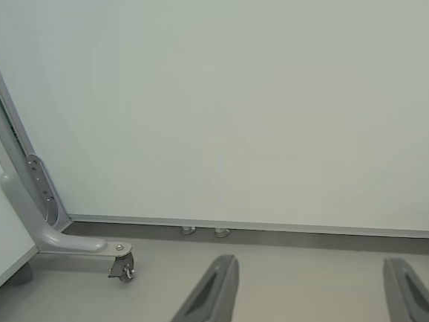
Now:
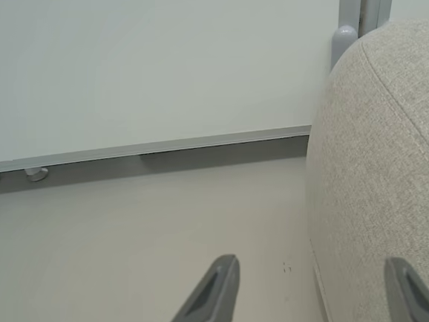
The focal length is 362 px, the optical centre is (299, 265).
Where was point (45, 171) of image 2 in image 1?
[228, 231]
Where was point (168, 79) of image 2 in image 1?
[341, 184]
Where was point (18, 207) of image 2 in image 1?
[205, 254]
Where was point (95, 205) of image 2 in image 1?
[260, 263]
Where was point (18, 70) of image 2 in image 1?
[242, 165]
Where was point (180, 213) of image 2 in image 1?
[324, 281]
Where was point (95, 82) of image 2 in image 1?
[290, 179]
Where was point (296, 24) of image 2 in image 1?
out of view
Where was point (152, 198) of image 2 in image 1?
[303, 265]
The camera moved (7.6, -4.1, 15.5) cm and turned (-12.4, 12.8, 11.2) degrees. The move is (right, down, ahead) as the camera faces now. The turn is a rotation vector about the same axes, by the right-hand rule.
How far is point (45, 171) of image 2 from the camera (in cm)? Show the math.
Match in image 1: (228, 231)
Lens distortion: too large to triangulate
Depth ≈ 71.3 cm
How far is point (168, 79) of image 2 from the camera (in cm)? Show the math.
Match in image 1: (341, 184)
Lens distortion: small
Without the rotation = (341, 184) rotated by (12.4, -12.8, -11.2) degrees = (234, 97)
Disparity in x = 234 − 168 = 66 px
Pixels from centre = 234 − 299 = -65 px
Depth = (focal length × move right − pixels from centre × move ahead) / disparity = (362 × 7.6 − (-65) × 15.5) / 66 = (2751.2 − (-1007.5)) / 66 = 3758.7 / 66 = 56.9 cm
